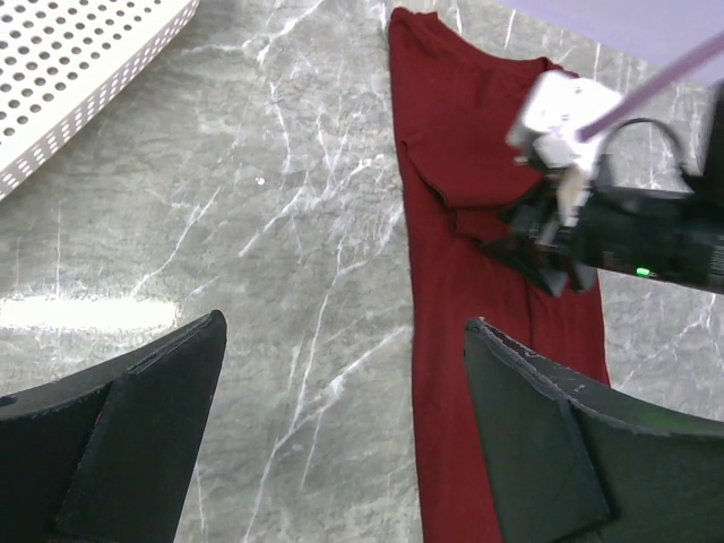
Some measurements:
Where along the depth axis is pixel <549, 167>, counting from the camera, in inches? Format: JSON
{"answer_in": 9.6}
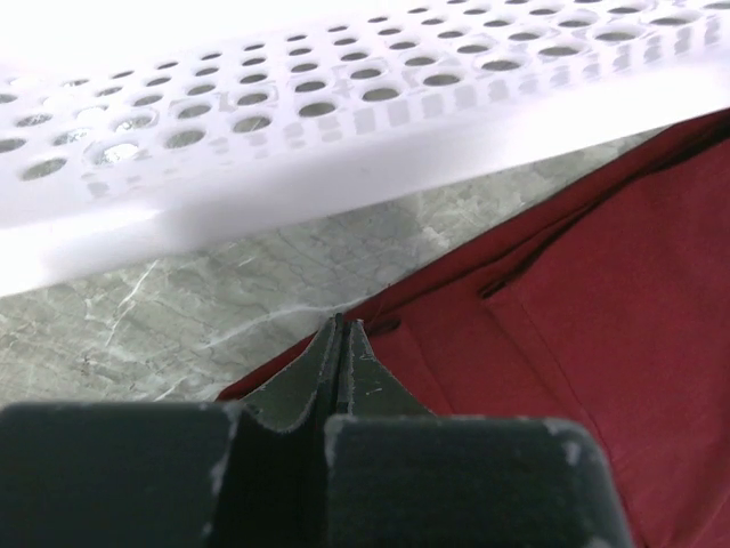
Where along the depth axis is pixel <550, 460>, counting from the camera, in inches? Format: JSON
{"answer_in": 1.2}
